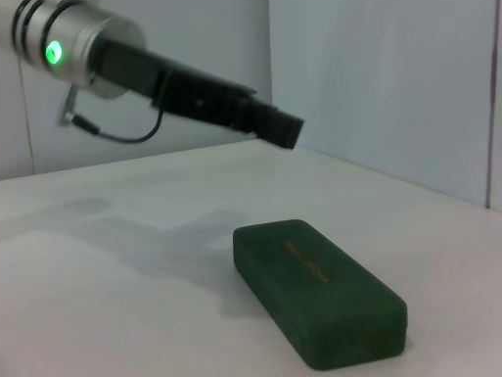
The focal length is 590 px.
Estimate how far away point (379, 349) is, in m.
0.347
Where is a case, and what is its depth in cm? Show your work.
Position in the image: (322, 294)
Edges: (276, 323), (356, 262)
Span in pixels = √((356 - 276)² + (323 - 262)²) = 101 px
Real span ≈ 6.8 cm
Distance = focal length × real span / span in pixels = 590 × 6.8 / 101 = 39.7 cm
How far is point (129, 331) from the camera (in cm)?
38.9
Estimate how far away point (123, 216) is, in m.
0.586
